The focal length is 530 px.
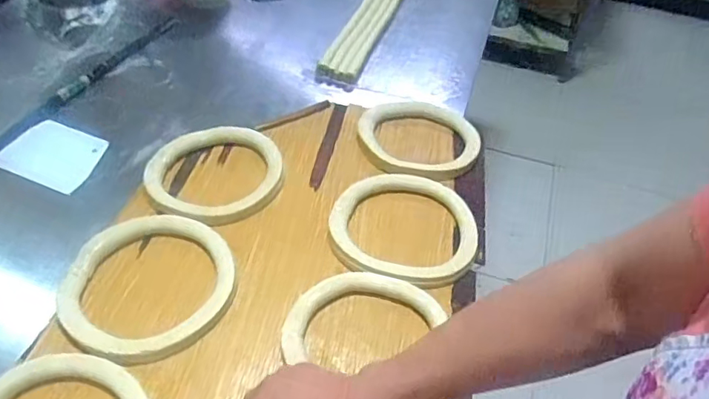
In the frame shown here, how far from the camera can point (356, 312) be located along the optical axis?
589 millimetres

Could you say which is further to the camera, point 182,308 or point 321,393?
point 182,308

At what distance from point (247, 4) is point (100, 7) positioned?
11.03 inches

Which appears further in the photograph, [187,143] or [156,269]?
[187,143]

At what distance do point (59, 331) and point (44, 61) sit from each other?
54.2 cm

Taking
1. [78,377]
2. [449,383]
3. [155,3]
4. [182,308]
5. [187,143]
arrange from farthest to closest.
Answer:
[155,3] → [187,143] → [182,308] → [78,377] → [449,383]

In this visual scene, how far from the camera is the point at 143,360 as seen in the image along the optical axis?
0.529 m

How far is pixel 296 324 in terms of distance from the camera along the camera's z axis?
1.879 ft

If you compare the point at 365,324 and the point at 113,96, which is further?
the point at 113,96

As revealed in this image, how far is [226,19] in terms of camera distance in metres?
1.079

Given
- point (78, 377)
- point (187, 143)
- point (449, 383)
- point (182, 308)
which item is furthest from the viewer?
point (187, 143)

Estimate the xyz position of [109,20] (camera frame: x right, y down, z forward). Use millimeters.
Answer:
(-458, -335, 988)

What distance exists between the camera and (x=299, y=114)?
0.816 m

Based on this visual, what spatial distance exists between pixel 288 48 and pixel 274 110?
313 mm

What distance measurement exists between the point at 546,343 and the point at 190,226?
447 millimetres

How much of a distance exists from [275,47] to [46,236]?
0.618m

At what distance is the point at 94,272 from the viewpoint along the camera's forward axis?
1.968ft

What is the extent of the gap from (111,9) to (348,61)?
1.520ft

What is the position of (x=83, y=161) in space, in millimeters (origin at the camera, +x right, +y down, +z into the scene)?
(-373, -53, 729)

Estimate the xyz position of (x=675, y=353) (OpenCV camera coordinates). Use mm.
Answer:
(160, 77, 264)

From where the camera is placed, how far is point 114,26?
38.48 inches

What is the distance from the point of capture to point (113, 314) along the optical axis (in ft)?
1.887

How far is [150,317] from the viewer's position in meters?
0.581
